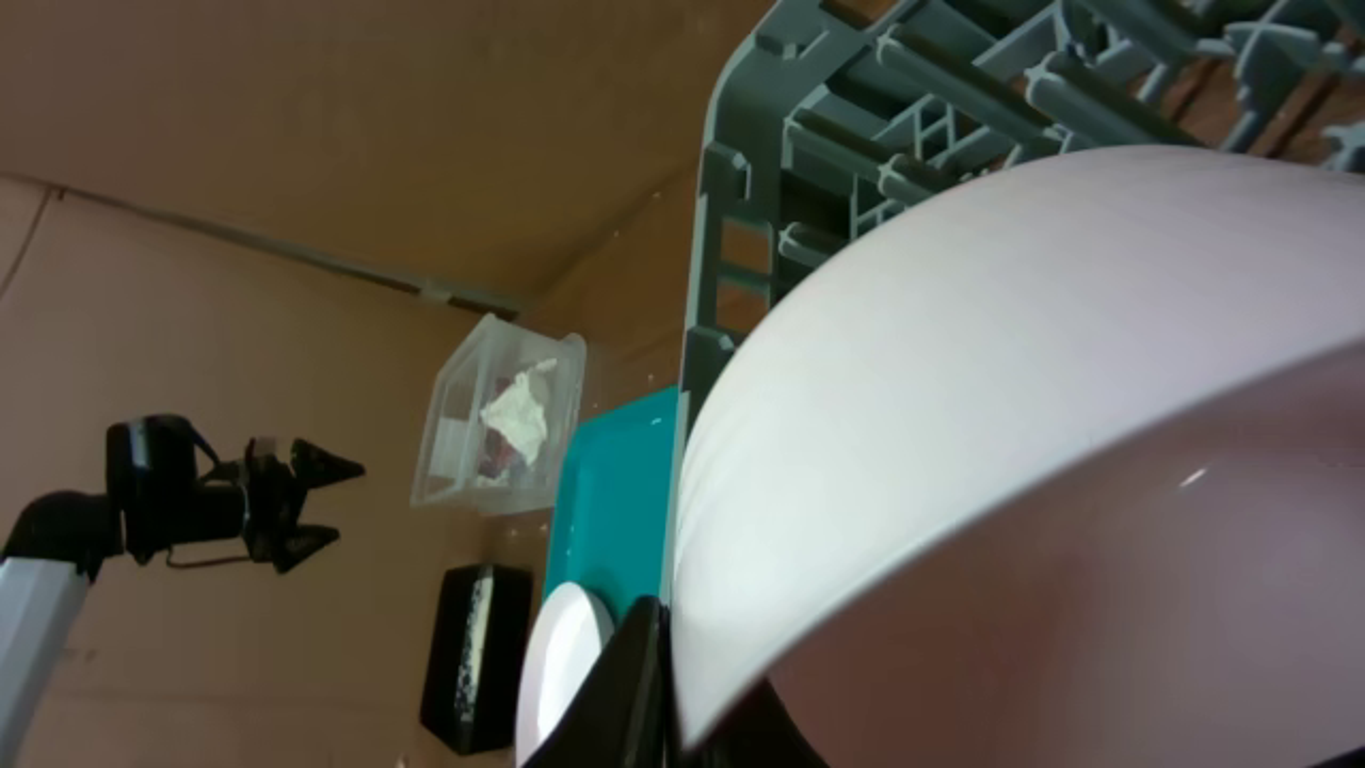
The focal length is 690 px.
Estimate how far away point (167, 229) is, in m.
1.049
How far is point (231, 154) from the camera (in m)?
0.749
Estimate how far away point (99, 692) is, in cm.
92.6
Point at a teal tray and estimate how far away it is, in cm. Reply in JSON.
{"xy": [619, 461], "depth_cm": 58.8}
